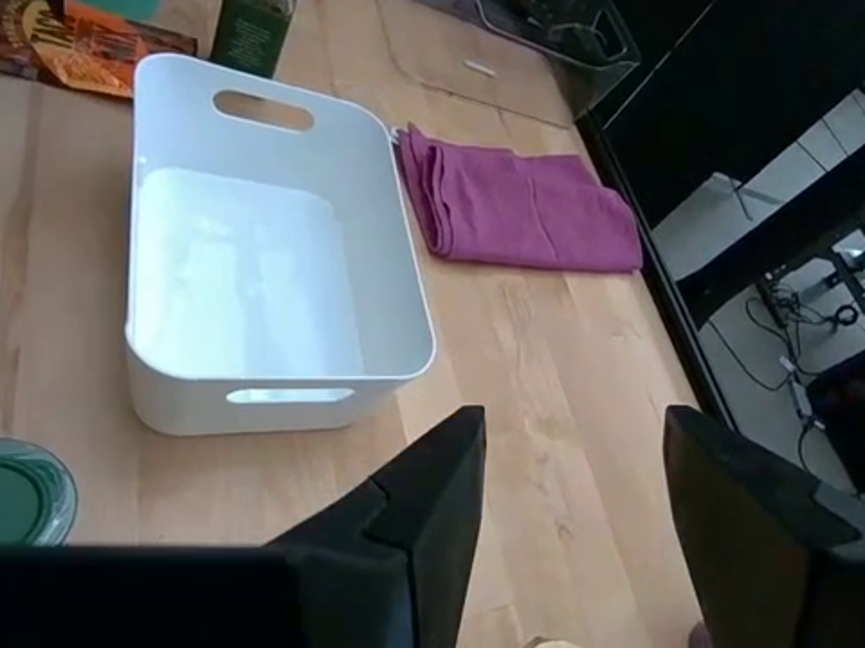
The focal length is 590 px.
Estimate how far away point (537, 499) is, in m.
0.393
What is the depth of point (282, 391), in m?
0.277
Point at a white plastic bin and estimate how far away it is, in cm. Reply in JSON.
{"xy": [282, 335], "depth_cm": 35.1}
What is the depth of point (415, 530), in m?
0.062
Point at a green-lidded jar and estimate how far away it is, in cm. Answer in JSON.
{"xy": [8, 497], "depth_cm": 16.3}
